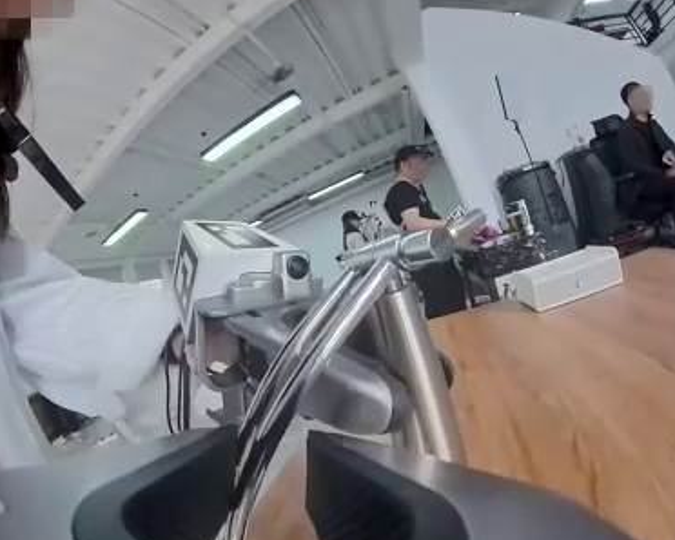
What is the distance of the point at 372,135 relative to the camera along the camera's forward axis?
14.800 feet

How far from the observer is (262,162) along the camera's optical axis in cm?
367.8

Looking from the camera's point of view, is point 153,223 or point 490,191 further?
point 153,223

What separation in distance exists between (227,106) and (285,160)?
1.83 metres

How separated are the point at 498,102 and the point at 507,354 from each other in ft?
10.27

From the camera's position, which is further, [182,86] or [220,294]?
[182,86]

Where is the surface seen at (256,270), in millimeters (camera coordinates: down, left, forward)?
(0, 54, 180)

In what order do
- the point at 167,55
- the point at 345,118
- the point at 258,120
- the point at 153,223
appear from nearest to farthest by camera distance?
the point at 167,55, the point at 258,120, the point at 345,118, the point at 153,223

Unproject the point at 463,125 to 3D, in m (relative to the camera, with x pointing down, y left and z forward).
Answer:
(-1.453, -1.307, 2.627)

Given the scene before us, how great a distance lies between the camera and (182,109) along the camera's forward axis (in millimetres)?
2162

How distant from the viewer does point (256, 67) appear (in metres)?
2.12

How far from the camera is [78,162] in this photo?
1.93 meters

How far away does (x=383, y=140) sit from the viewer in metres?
4.74

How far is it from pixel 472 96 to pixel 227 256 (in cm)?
336.8

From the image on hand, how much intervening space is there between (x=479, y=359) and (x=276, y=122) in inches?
135.30

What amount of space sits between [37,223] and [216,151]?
105.10 inches

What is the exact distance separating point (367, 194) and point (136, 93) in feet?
14.28

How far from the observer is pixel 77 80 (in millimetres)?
1219

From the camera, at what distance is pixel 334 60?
2442 mm

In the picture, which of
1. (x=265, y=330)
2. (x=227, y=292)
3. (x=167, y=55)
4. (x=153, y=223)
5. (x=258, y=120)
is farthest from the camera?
(x=153, y=223)

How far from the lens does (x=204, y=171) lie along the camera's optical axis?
346.9 cm

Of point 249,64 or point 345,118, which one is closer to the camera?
point 249,64

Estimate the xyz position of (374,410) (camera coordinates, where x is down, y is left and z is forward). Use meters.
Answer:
(0.050, -0.015, 0.092)
